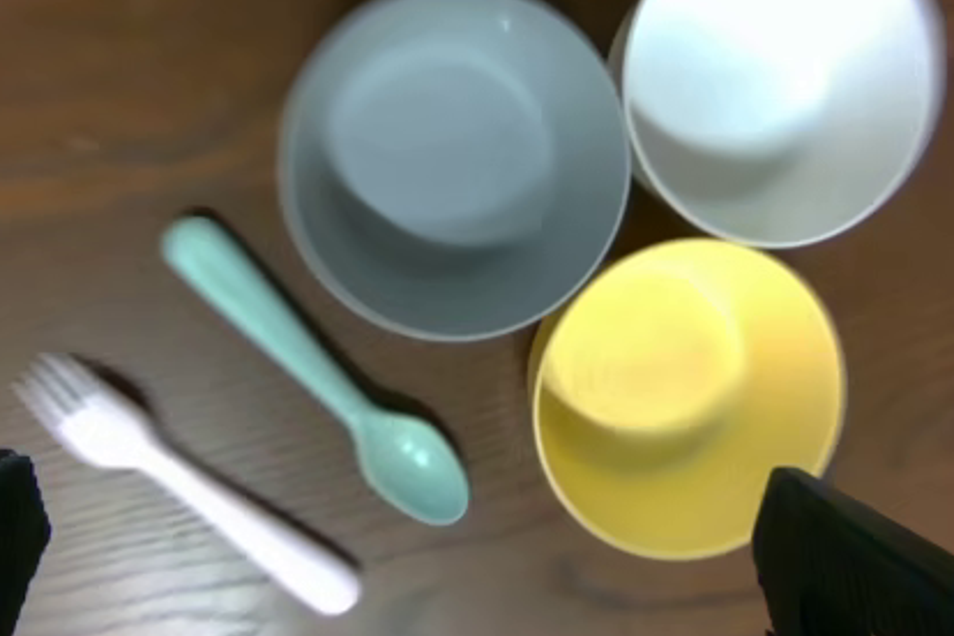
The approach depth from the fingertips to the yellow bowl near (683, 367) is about one hundred ninety-two millimetres.
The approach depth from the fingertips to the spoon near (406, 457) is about one hundred sixty-three millimetres.
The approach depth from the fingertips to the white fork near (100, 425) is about one hundred fifty-four millimetres.
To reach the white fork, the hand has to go left.
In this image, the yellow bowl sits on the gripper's right.
